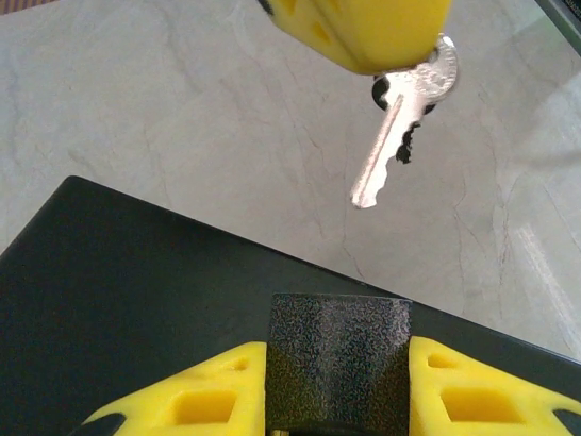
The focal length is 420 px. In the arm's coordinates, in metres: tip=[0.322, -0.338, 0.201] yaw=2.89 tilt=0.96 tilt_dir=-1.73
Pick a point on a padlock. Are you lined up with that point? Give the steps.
Padlock: at (338, 363)
Where the gripper would land if lowered straight down: (338, 367)
Error right in the picture ≈ 0.001 m
Error up in the picture ≈ -0.001 m
Picture right, in the arm's axes = (cos(yaw), sin(yaw)) = (cos(2.89), sin(2.89)) = (-0.969, 0.249)
Picture up, in the arm's axes = (-sin(yaw), cos(yaw)) = (-0.249, -0.969)
Move = error right · picture right + error up · picture up = 0.001 · (-0.969, 0.249) + (-0.001) · (-0.249, -0.969) = (-0.001, 0.001) m
Target = tip + move = (0.322, -0.338) + (-0.001, 0.001) = (0.321, -0.337) m
Length of the move = √((-0.001)² + 0.001²) = 0.001 m
Lined up (within 0.02 m)? 0.001 < 0.02, so yes
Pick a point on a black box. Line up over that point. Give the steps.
Black box: at (116, 305)
Where the gripper would land if lowered straight down: (338, 367)
Error right in the picture ≈ -0.060 m
Error up in the picture ≈ 0.018 m
Picture right, in the arm's axes = (cos(yaw), sin(yaw)) = (cos(2.89), sin(2.89)) = (-0.969, 0.249)
Picture up, in the arm's axes = (-sin(yaw), cos(yaw)) = (-0.249, -0.969)
Move = error right · picture right + error up · picture up = -0.060 · (-0.969, 0.249) + 0.018 · (-0.249, -0.969) = (0.054, -0.032) m
Target = tip + move = (0.322, -0.338) + (0.054, -0.032) = (0.376, -0.370) m
Length of the move = √(0.054² + (-0.032)²) = 0.063 m
Lined up before the move (within 0.02 m)? 0.063 ≥ 0.02, so no
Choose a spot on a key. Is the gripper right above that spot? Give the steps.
Key: at (400, 139)
Where the gripper would land if lowered straight down: (338, 367)
Error right in the picture ≈ 0.017 m
Error up in the picture ≈ 0.035 m
Picture right, in the arm's axes = (cos(yaw), sin(yaw)) = (cos(2.89), sin(2.89)) = (-0.969, 0.249)
Picture up, in the arm's axes = (-sin(yaw), cos(yaw)) = (-0.249, -0.969)
Move = error right · picture right + error up · picture up = 0.017 · (-0.969, 0.249) + 0.035 · (-0.249, -0.969) = (-0.025, -0.030) m
Target = tip + move = (0.322, -0.338) + (-0.025, -0.030) = (0.297, -0.368) m
Length of the move = √((-0.025)² + (-0.030)²) = 0.039 m
Lined up (within 0.02 m)? 0.039 ≥ 0.02, so no
